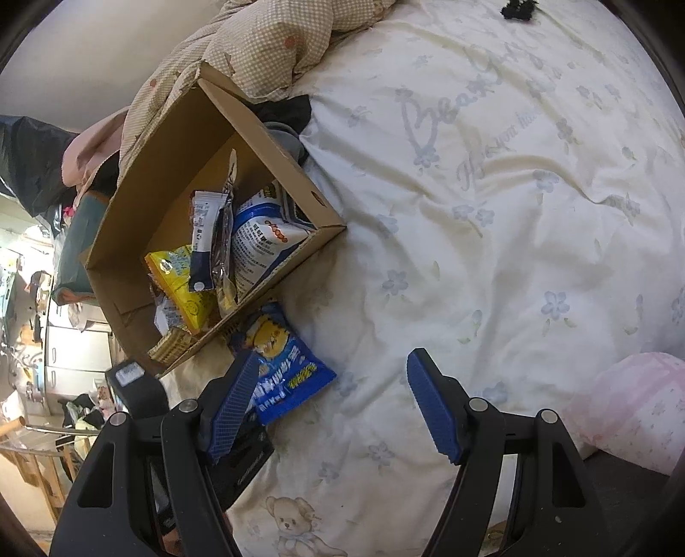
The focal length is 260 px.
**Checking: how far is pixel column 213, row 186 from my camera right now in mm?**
274 mm

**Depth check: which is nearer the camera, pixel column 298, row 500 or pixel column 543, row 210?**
Pixel column 543, row 210

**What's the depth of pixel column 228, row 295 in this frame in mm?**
200 mm

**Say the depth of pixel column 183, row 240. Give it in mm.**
299 mm

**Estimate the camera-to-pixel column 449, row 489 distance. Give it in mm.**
140 mm

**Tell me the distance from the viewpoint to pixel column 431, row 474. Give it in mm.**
152 mm

